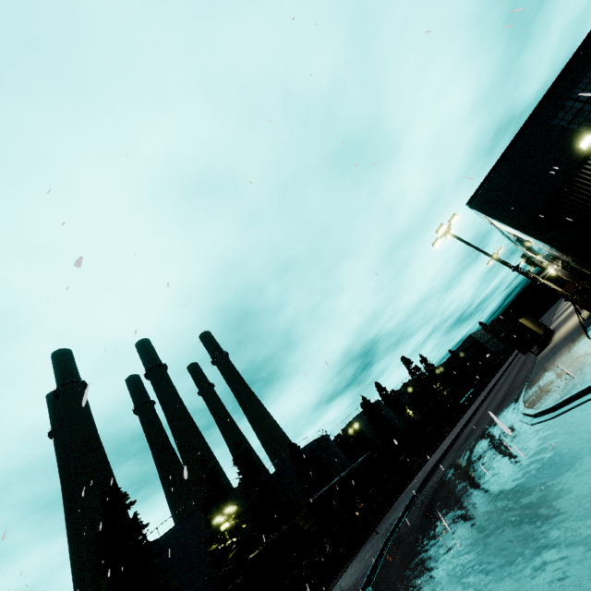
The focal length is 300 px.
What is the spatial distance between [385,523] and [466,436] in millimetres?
11128

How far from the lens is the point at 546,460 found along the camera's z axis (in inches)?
367

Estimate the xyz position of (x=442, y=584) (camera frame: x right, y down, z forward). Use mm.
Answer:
(4112, 8082, 8250)

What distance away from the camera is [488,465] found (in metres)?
14.3

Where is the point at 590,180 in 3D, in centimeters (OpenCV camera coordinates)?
(1158, -451, 1159)

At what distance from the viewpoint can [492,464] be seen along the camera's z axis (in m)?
13.8

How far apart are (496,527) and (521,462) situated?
377cm

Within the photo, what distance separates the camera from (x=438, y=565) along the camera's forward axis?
9586mm

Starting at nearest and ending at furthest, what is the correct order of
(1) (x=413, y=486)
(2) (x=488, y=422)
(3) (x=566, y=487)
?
(3) (x=566, y=487) < (2) (x=488, y=422) < (1) (x=413, y=486)

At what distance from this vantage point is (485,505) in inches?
411

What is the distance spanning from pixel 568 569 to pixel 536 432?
912 centimetres

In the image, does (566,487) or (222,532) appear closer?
(566,487)

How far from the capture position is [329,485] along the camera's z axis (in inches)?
1137

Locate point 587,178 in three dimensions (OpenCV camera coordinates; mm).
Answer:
(11513, -4602, 11641)

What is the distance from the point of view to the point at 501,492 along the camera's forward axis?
1016 centimetres

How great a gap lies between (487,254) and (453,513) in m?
14.1

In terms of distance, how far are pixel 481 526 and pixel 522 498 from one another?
1.71 m

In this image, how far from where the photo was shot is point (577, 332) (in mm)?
21547

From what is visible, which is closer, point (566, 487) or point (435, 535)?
point (566, 487)

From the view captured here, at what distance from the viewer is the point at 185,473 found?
2535 mm

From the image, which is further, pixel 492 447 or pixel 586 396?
pixel 492 447

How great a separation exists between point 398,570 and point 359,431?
45.0 metres

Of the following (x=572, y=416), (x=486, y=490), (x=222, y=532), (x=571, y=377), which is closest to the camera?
(x=572, y=416)
